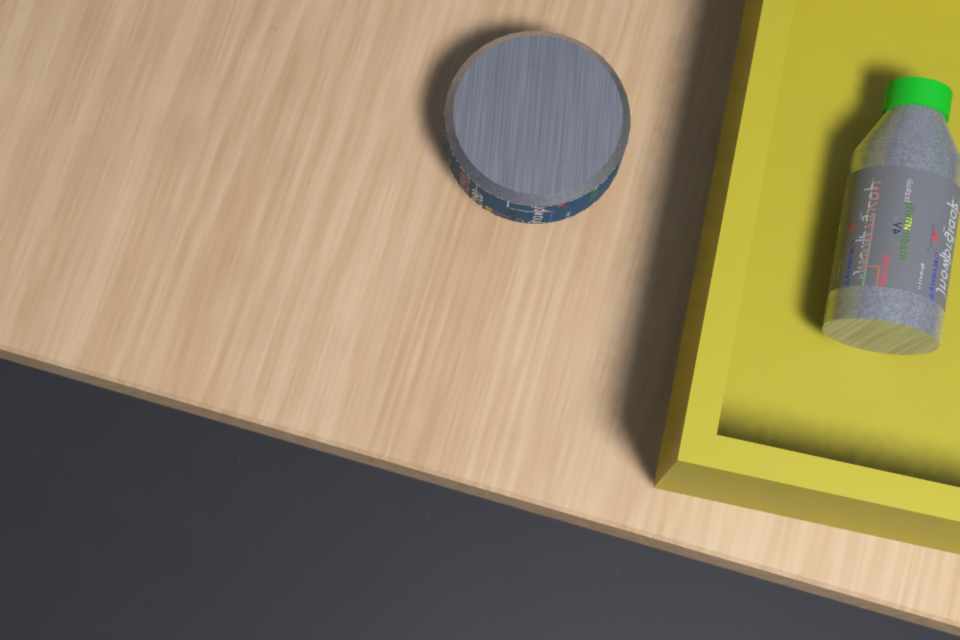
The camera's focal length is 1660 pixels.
What is the distance between the camera and the bottle at (x=898, y=226)? Approx. 28.4 inches.
What depth would a depth sensor at the camera report for the spot at pixel (x=910, y=120)? Approx. 29.2 inches.
i need the depth for the can at (x=535, y=126) Approx. 29.4 inches.
What's the 3D distance the spot at pixel (x=630, y=163) to the bottle at (x=898, y=226)? Approx. 5.2 inches.
